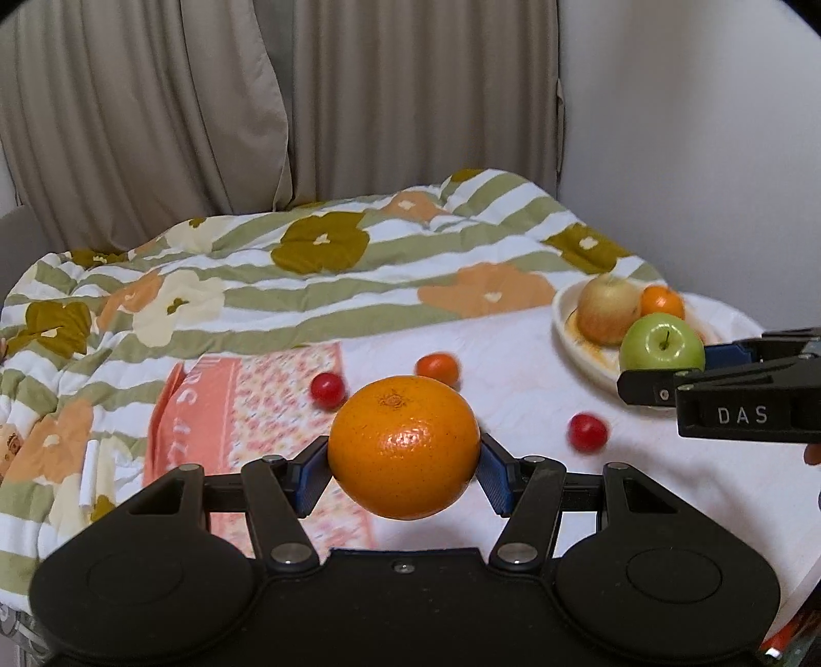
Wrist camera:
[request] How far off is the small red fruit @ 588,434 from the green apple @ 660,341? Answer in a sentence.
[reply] The small red fruit @ 588,434 lies at a distance from the green apple @ 660,341 of about 0.11 m.
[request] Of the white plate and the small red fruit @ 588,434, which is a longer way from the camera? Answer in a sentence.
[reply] Comparing the small red fruit @ 588,434 and the white plate, the more distant object is the white plate.
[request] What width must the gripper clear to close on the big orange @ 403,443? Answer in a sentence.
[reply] The big orange @ 403,443 has a width of 0.05 m.
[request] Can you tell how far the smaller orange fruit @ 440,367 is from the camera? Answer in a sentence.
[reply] The distance from the camera to the smaller orange fruit @ 440,367 is 0.31 m.
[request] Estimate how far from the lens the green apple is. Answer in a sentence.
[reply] The estimated depth of the green apple from the camera is 0.17 m.
